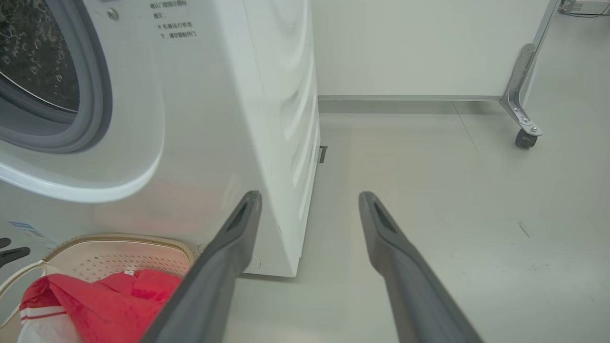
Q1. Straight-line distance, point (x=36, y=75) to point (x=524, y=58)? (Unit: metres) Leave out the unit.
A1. 1.114

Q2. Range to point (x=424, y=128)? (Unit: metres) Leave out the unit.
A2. 0.814

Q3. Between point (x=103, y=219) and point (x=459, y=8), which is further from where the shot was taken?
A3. point (x=459, y=8)

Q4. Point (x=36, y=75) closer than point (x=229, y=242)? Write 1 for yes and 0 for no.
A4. 0

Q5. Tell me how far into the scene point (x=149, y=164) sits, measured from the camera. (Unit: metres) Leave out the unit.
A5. 0.297

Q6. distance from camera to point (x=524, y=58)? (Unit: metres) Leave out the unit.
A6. 0.700

